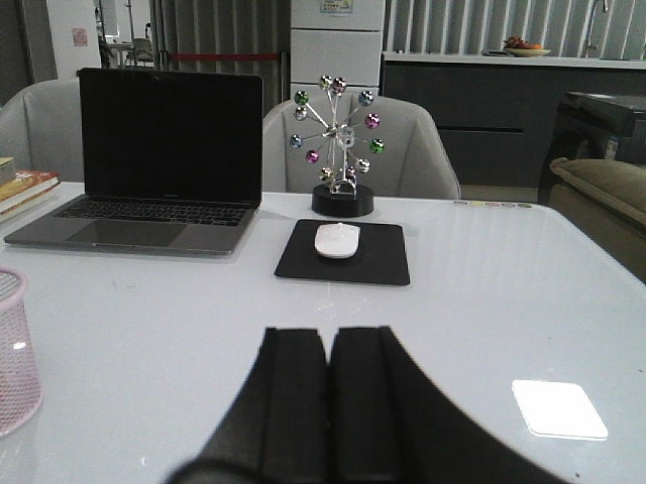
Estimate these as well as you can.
1. How far is the spot at x=367, y=464 from where the picture was taken in mm? Answer in JSON.
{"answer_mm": 77}
2. Of the spot at x=493, y=258 and the spot at x=33, y=338, is the latter farther from the camera? Answer in JSON.
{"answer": false}
3. Farther one, the spot at x=399, y=187 or the spot at x=243, y=190? Answer in JSON.
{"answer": "spot at x=399, y=187"}
4. Which has the larger depth value, the spot at x=631, y=373 or the spot at x=97, y=92? Answer in JSON.
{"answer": "spot at x=97, y=92"}
